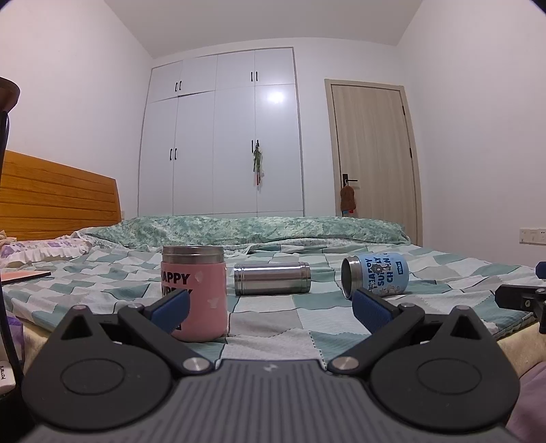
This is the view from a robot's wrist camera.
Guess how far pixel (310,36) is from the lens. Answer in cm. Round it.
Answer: 233 centimeters or so.
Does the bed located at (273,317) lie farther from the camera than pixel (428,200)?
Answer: no
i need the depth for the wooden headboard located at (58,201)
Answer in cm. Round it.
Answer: 122 centimeters or so.
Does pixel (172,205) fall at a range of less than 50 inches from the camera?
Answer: no
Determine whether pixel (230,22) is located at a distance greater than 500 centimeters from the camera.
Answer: no
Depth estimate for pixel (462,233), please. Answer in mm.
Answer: Roughly 1667 millimeters from the viewpoint.
